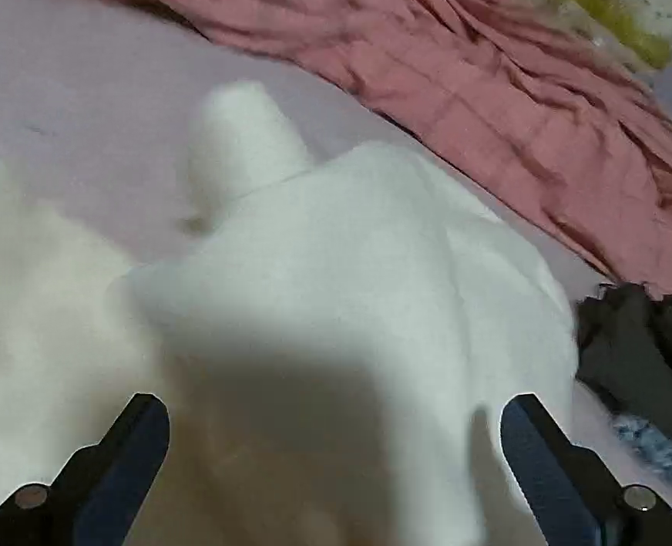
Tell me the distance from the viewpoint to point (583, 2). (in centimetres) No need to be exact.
95 centimetres.
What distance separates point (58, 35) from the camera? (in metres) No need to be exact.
0.43 metres.
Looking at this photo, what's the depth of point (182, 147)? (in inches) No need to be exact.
15 inches.
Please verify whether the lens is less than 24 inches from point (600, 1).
No.
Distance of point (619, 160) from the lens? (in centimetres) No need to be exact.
61 centimetres.
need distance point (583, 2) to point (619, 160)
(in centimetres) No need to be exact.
66 centimetres.
